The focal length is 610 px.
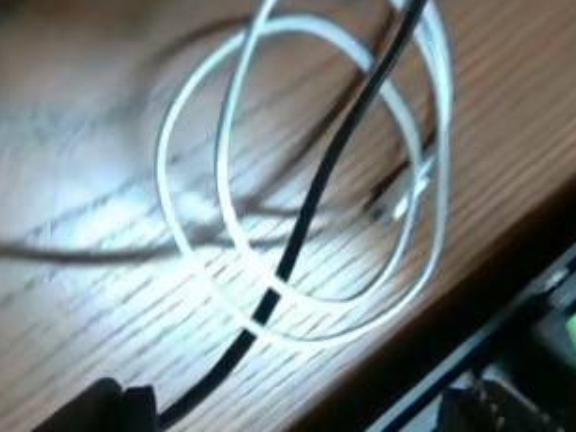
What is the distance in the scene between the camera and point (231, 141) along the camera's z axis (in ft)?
0.626

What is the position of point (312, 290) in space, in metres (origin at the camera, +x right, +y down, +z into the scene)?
(0.009, 0.027, 0.223)

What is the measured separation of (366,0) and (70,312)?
0.441 feet

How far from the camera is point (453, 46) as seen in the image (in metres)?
0.212

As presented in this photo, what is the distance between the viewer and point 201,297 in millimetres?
205

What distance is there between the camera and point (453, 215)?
0.781ft

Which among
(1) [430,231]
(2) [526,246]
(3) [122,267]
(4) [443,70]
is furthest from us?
(2) [526,246]

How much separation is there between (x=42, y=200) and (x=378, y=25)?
11.7 centimetres

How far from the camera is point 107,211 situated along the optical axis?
0.598 ft

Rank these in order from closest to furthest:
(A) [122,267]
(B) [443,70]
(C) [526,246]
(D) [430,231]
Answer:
(A) [122,267] → (B) [443,70] → (D) [430,231] → (C) [526,246]

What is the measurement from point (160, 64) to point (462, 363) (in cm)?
16.1

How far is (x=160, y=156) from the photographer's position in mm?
179

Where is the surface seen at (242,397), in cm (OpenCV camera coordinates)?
(-1.6, 6.7, 22.6)

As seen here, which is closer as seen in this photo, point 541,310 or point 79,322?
point 79,322

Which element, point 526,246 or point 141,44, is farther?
point 526,246

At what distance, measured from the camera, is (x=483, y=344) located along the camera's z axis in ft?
0.792

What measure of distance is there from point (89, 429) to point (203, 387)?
14.0cm

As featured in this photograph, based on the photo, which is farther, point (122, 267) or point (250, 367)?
point (250, 367)

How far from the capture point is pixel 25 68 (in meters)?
0.160

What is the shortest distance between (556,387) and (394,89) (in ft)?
0.419

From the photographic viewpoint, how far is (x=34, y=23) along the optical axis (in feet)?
0.516

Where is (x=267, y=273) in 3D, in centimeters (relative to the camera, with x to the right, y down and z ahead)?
(-0.7, 2.0, 21.1)
